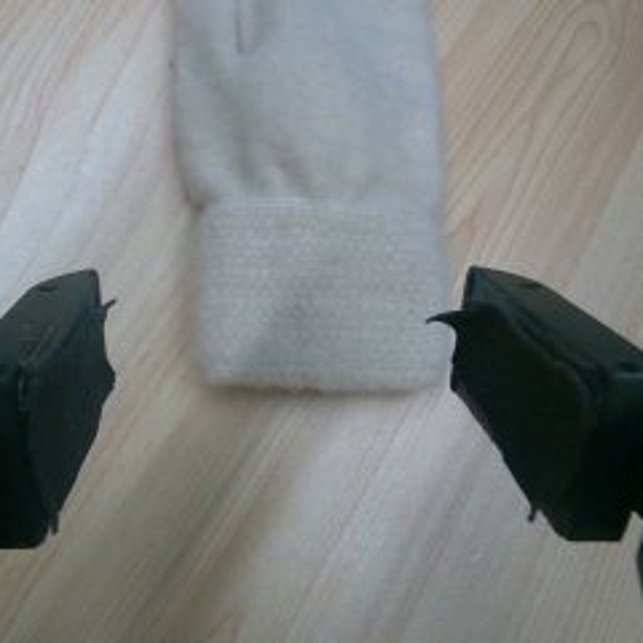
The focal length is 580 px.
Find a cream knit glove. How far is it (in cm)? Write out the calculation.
Location: (309, 124)
Edges: (192, 200), (444, 188)
Apparent size = sqrt((444 - 192)^2 + (200 - 188)^2) = 252 px
Real size ≈ 7.8 cm
Distance from the camera = focal length * real size / apparent size = 580 * 7.8 / 252 = 18.0 cm
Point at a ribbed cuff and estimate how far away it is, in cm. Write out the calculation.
Location: (325, 274)
Edges: (199, 296), (448, 296)
Apparent size = 448 - 199 = 249 px
Real size ≈ 7.4 cm
Distance from the camera = focal length * real size / apparent size = 580 * 7.4 / 249 = 17.2 cm
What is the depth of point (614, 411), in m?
0.069
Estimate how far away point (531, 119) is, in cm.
21.0
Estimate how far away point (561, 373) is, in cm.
7.5
